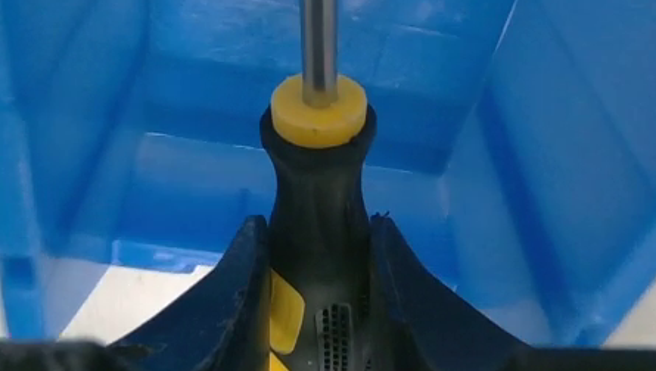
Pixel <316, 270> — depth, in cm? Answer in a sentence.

Measured from the camera, pixel <316, 270> is 13.1 centimetres away.

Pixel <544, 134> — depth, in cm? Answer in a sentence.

Measured from the camera, pixel <544, 134> is 19.6 centimetres away.

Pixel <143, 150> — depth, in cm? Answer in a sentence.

Measured from the camera, pixel <143, 150> is 24.7 centimetres away.

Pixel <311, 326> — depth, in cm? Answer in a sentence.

Measured from the camera, pixel <311, 326> is 13.8 centimetres away.

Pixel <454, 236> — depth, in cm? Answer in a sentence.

Measured from the camera, pixel <454, 236> is 24.5 centimetres away.

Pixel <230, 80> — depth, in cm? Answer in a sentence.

Measured from the camera, pixel <230, 80> is 24.4 centimetres away.

